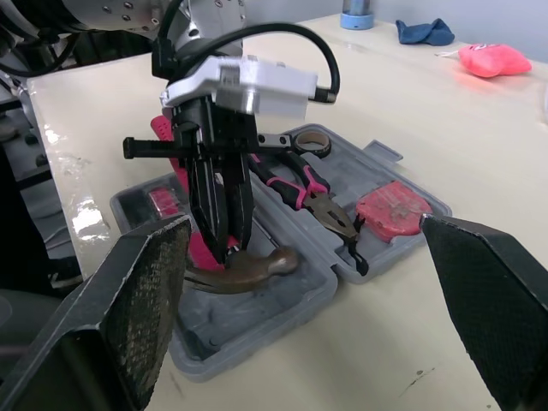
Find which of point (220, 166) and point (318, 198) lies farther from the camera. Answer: Point (318, 198) lies farther out.
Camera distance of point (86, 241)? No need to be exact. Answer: Roughly 29 centimeters.
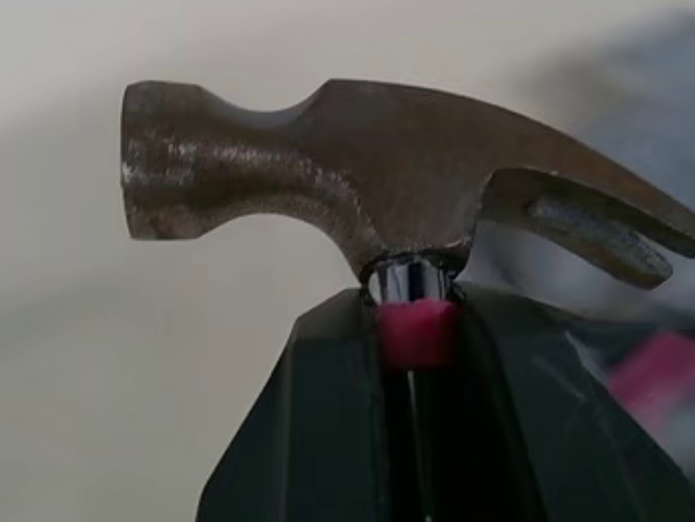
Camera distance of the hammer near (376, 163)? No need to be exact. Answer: Roughly 10 centimeters.
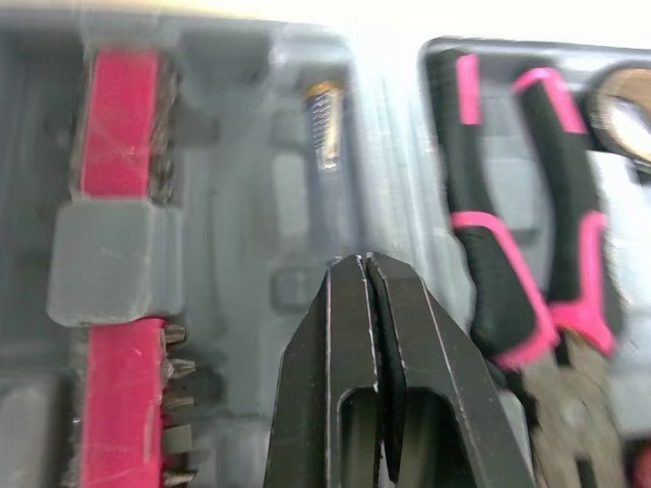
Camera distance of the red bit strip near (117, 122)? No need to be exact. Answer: Roughly 10 centimeters.
